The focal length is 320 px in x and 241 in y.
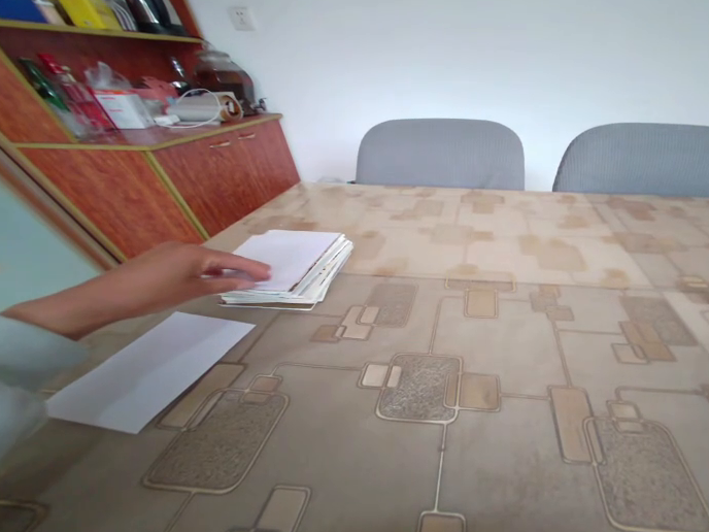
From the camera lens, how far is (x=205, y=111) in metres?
1.481

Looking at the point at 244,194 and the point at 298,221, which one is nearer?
the point at 298,221

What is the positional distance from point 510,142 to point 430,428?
0.760 metres

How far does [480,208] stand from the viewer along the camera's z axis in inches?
23.15

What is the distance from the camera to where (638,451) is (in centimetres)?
19.4

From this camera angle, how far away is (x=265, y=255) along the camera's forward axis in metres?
0.447

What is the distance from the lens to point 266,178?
1700 millimetres

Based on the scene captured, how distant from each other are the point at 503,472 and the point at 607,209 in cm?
60.0

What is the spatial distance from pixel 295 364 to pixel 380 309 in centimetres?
10.8

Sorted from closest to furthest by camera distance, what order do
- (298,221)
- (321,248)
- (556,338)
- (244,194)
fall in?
(556,338) → (321,248) → (298,221) → (244,194)

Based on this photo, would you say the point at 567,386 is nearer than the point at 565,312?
Yes

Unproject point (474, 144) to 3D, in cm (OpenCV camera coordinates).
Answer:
(26.9, -37.4, 69.6)

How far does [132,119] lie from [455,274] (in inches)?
58.28

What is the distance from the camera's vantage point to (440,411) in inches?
10.18

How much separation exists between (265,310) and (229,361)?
0.082m

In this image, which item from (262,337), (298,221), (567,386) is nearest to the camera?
(567,386)

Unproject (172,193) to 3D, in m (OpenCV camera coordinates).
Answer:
(-0.570, -0.319, 1.288)

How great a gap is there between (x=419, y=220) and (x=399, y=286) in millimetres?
222

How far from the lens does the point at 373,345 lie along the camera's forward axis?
1.103 ft

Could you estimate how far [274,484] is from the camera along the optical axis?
248 millimetres

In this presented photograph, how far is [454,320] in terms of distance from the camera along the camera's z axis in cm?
34.5

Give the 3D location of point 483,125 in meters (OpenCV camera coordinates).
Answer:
(0.284, -0.426, 0.679)
